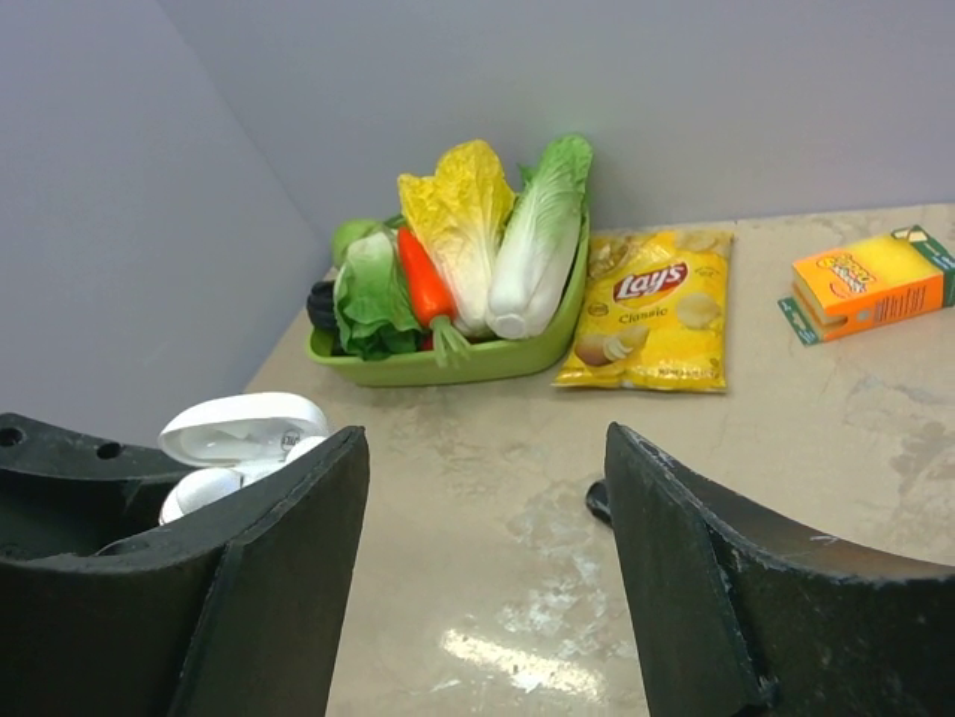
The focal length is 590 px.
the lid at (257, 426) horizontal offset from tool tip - left by 67 mm
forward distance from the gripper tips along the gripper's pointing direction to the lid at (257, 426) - 16 mm
